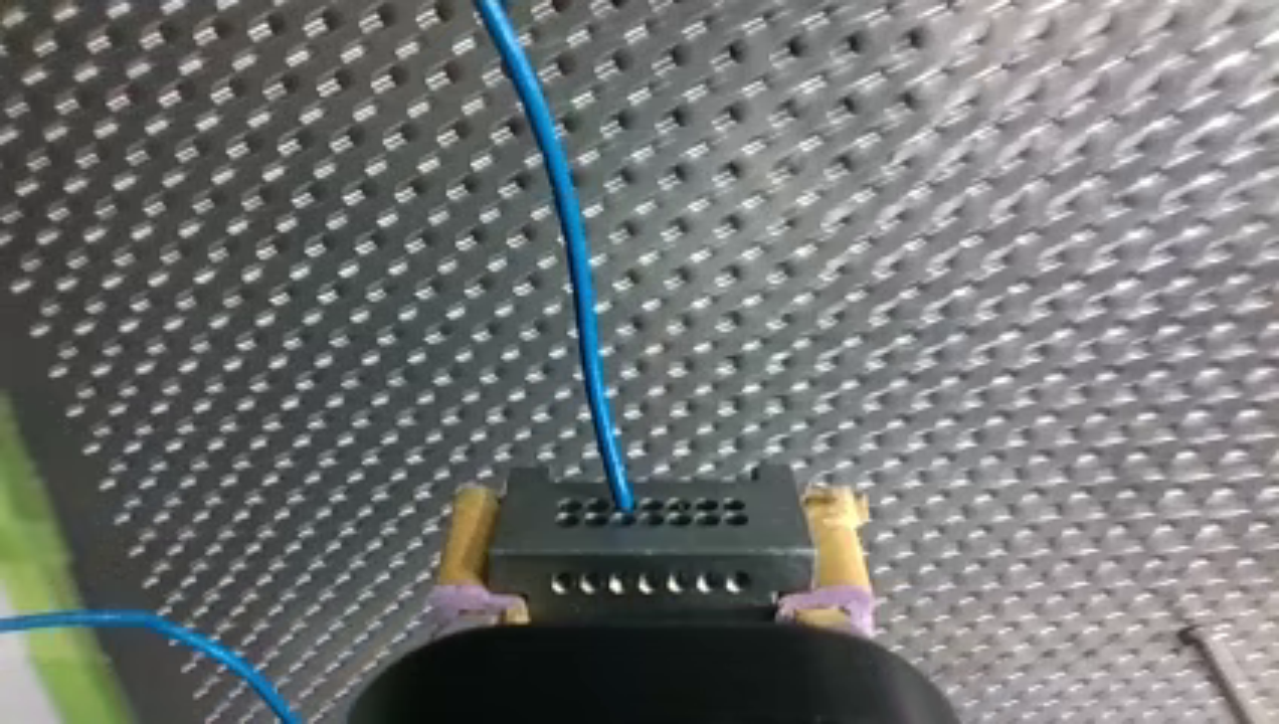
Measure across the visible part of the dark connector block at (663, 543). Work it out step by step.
Physical span ~ 4.0 cm
Edge pixels: (489, 546), (809, 542)
Span in pixels = sqrt((809 - 489)**2 + (546 - 542)**2) = 320 px
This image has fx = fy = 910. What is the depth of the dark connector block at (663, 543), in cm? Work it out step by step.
Distance = focal length * physical span / span in pixels = 910 * 4.0 / 320 = 11.4 cm
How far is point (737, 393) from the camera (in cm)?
38.1
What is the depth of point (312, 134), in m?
0.335
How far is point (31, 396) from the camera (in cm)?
40.4
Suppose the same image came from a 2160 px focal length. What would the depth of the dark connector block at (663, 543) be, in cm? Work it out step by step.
Distance = focal length * physical span / span in pixels = 2160 * 4.0 / 320 = 27.0 cm
